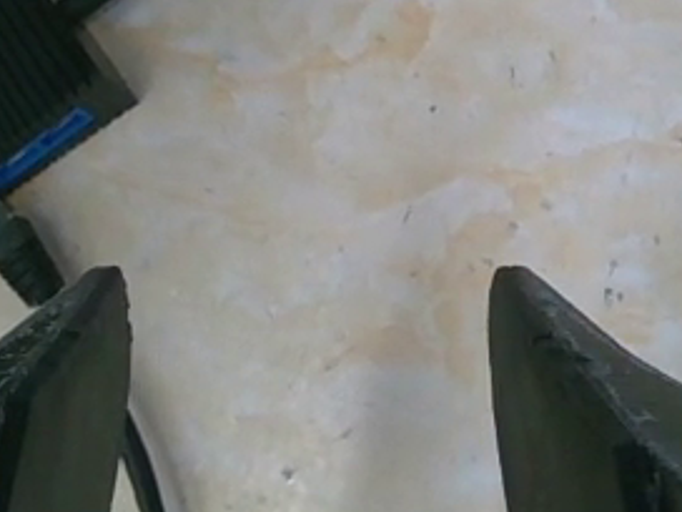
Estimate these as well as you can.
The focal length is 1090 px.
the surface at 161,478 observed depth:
0.28 metres
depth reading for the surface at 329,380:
0.28 metres
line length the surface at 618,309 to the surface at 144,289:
0.12 metres
